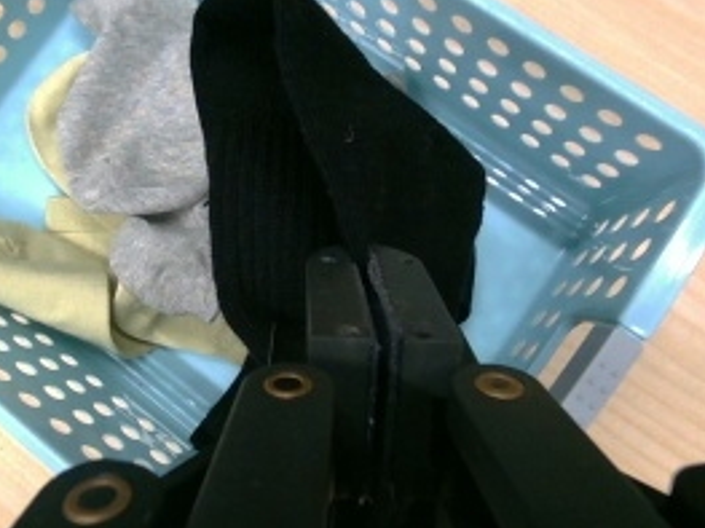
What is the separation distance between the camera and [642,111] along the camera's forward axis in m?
0.191

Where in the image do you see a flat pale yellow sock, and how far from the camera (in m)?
[6, 264], 0.223 m

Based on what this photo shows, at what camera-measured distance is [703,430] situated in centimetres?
26.1

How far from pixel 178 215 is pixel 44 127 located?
81 millimetres

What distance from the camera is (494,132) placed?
0.261 meters

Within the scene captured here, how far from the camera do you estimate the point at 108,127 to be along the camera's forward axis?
0.826 feet

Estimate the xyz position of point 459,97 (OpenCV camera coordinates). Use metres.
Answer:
(0.046, -0.071, 0.254)

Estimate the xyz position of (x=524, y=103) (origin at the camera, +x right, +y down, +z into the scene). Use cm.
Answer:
(6.5, -6.2, 22.7)

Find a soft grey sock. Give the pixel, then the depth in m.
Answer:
(138,138), 0.250 m

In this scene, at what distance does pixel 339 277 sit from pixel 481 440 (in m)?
0.040

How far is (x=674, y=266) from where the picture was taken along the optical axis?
0.184m

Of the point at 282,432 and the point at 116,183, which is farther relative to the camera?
the point at 116,183

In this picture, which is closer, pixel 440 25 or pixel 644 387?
pixel 440 25

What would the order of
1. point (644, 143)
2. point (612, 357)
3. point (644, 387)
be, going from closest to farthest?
point (612, 357) → point (644, 143) → point (644, 387)

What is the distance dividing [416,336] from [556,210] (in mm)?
208

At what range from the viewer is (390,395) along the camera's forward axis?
80 mm

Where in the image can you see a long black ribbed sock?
(304,164)

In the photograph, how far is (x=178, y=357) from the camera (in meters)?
0.265

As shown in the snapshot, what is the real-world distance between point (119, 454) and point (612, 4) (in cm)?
28.9

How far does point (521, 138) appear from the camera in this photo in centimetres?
25.1
